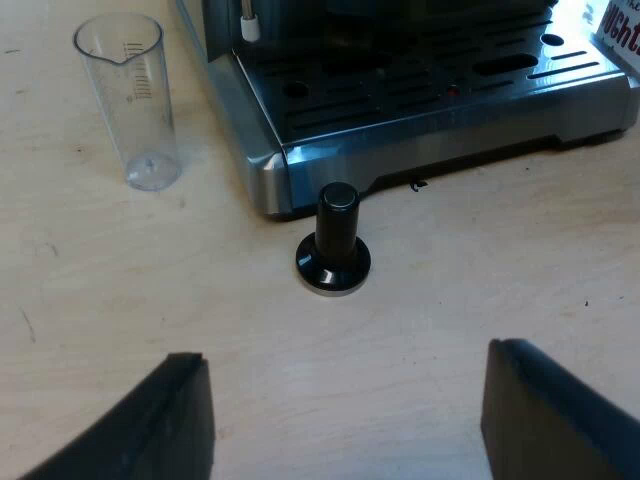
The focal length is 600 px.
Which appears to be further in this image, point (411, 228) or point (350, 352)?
point (411, 228)

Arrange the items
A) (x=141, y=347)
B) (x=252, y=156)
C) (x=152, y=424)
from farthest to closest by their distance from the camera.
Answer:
1. (x=252, y=156)
2. (x=141, y=347)
3. (x=152, y=424)

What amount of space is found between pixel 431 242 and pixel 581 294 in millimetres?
103

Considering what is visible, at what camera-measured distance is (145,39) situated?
380 mm

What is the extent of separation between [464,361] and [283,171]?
0.163 meters

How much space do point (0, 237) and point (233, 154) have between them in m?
0.163

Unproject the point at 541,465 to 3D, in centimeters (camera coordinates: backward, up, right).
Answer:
(-9.4, -3.2, 3.3)

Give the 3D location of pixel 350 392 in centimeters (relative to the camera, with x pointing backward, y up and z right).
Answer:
(-34.6, -7.8, 1.3)

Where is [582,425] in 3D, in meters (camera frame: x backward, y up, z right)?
(-0.083, -0.023, 0.034)

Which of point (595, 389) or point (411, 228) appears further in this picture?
point (411, 228)

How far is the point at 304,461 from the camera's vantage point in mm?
320

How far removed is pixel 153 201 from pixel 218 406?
0.166m

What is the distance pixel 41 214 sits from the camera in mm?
417

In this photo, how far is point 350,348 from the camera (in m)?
0.365

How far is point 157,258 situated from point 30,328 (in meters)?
0.085

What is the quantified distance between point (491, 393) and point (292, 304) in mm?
273

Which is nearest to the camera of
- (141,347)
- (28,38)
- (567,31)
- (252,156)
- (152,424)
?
(152,424)

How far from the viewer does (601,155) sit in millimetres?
492

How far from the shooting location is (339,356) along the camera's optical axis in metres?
0.361

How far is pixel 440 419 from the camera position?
34.0 cm

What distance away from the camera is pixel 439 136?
423 mm

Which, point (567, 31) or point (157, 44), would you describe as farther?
point (567, 31)

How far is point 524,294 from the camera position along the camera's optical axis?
0.399 m
